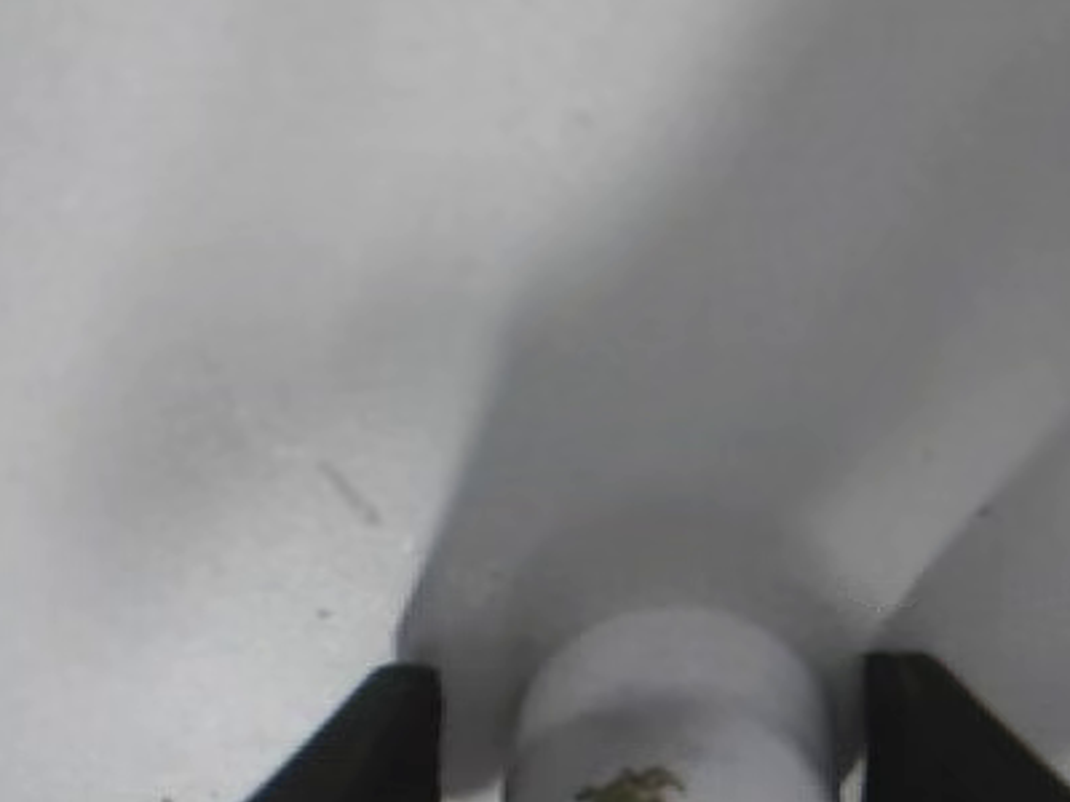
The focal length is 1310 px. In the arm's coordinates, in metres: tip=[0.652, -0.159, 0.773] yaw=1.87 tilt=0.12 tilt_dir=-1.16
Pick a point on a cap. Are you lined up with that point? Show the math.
Cap: pixel (672, 797)
Spot straight below the gripper: (659, 756)
Offset right in the image: about 0.002 m
Offset up in the image: about 0.009 m, ignoring height (the point only appears below the landing spot because of the viewpoint)
Image right, in the arm's axes = (cos(yaw), sin(yaw)) = (cos(1.87), sin(1.87)) = (-0.295, 0.956)
Image up, in the arm's axes = (-sin(yaw), cos(yaw)) = (-0.956, -0.295)
Move = offset right * image right + offset up * image up = 0.002 * (-0.295, 0.956) + 0.009 * (-0.956, -0.295) = (-0.009, -0.001) m
Goal = tip + move = (0.652, -0.159) + (-0.009, -0.001) = (0.643, -0.160) m
Length of the move = sqrt((-0.009)^2 + (-0.001)^2) = 0.009 m
Lined up (within 0.02 m)? 0.009 < 0.02, so yes
